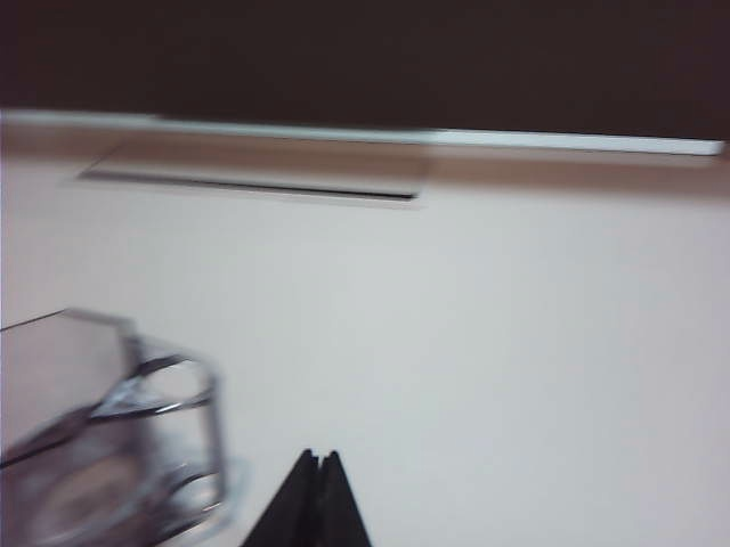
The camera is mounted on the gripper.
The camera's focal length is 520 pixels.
How far away from the fingertips is the mug at column 108, row 457?
approx. 219 millimeters
